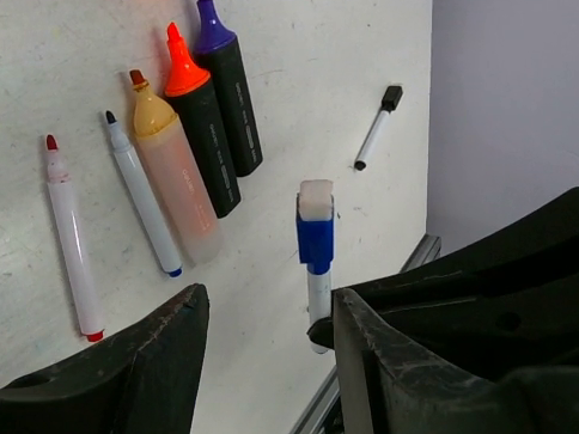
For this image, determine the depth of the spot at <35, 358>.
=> 18.4cm
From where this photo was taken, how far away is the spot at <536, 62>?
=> 56.6cm
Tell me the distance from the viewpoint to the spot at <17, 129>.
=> 16.8cm
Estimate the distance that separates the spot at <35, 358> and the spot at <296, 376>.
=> 24.6cm
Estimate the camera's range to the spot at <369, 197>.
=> 47.7cm
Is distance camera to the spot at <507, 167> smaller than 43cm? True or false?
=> false
